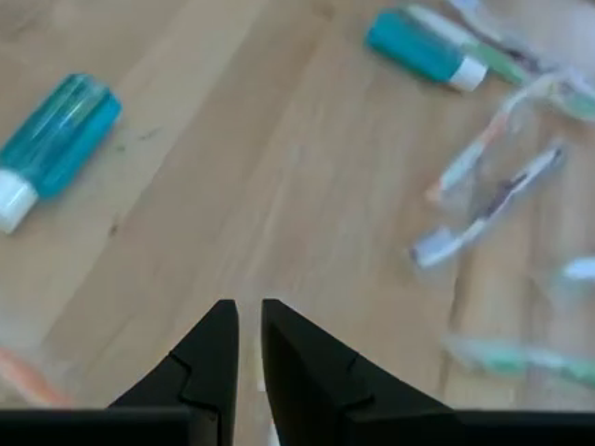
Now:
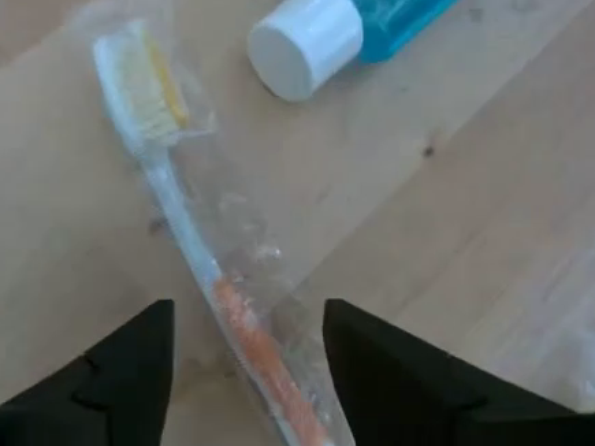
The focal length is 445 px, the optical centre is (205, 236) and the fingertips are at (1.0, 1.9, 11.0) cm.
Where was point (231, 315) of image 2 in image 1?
[7, 369]
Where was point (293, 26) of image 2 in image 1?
out of view
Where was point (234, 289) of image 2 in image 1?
[4, 353]
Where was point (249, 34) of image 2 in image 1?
out of view
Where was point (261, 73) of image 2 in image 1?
out of view
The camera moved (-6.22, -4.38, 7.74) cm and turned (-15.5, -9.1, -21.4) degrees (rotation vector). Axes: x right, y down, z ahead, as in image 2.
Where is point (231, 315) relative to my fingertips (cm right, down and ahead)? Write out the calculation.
Same point in image 1: (7, 369)
Lens distortion: small
With the camera's turn undone = (7, 369) rotated by (15.5, 9.1, 21.4) degrees = (79, 182)
Parallax in x = 79 - 231 = -152 px
Pixels from centre = 79 - 205 = -126 px
Depth = (focal length * move right - pixels from centre * move ahead) / parallax = (445 * (-6.22) - (-126) * 7.74) / (-152) = (-2767.9 - (-975.24)) / (-152) = -1792.66 / (-152) = 11.8 cm
Right of the camera = (x - centre x) * depth / focal length = (231 - 205) * 11.8 / 445 = 0.7 cm
Down from the camera = (y - centre y) * depth / focal length = (315 - 236) * 11.8 / 445 = 2.1 cm
Offset = (right, down, depth) - fingertips = (0.7, 2.1, 11.8) - (1.0, 1.9, 11.0) = (-0.3, 0.2, 0.8) cm
Is that point where the fingertips would close? maybe
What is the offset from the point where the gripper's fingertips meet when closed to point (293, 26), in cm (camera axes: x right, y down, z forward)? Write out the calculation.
Same point in image 1: out of view, so can't triangulate
Depth ~ 10.3 cm
Right of the camera = (x - centre x) * depth / focal length = (293 - 205) * 10.3 / 445 = 2.0 cm
Down from the camera = (y - centre y) * depth / focal length = (26 - 236) * 10.3 / 445 = -4.9 cm
Offset = (right, down, depth) - fingertips = (2.0, -4.9, 10.3) - (1.0, 1.9, 11.0) = (1.0, -6.8, -0.7) cm
Is that point where the fingertips would close? no
